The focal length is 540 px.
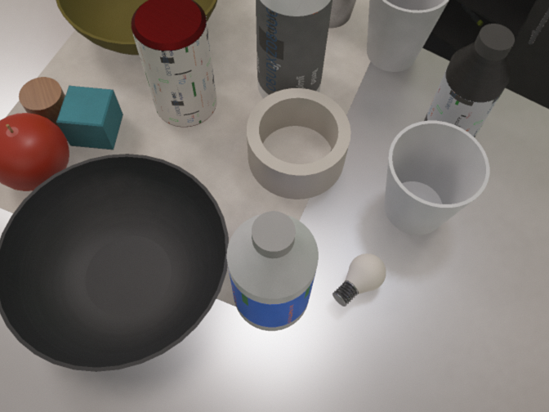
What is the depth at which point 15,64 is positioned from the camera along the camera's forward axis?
0.61 m

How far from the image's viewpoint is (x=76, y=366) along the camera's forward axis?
0.41m

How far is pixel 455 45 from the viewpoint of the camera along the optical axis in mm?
1773

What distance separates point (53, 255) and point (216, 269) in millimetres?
150

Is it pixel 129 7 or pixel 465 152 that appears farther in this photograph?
pixel 129 7

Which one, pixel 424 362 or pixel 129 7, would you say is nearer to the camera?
pixel 424 362

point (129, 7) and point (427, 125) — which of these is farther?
point (129, 7)

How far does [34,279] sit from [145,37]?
228 millimetres

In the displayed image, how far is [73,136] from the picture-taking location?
0.54m

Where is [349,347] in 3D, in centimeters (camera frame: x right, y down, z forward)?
(6.6, 12.4, 47.5)

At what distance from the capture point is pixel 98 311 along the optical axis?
1.580 ft

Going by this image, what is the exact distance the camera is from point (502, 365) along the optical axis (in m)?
0.47

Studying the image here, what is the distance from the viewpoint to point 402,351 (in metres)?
0.47

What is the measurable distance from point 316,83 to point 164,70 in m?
0.16

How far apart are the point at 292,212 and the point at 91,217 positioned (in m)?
0.19

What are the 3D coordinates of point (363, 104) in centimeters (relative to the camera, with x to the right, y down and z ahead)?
(9.7, -11.1, 59.3)

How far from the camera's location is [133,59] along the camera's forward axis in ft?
2.02

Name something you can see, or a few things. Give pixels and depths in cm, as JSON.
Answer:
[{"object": "bottle", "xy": [474, 80], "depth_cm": 48.1}, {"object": "bulb", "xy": [361, 278], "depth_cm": 47.3}, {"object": "can", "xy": [176, 60], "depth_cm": 48.0}]
